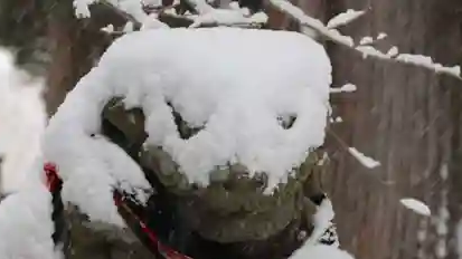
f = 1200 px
How far does the snow-covered stone statue at (192, 151) lie from the point of view of this shot in m? About 1.93 meters
